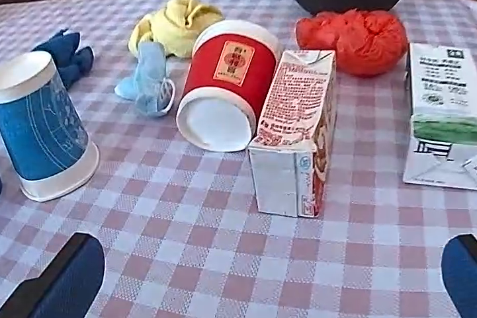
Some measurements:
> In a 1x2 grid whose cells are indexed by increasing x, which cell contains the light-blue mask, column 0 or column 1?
column 0
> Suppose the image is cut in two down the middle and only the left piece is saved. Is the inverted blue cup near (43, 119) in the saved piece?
yes
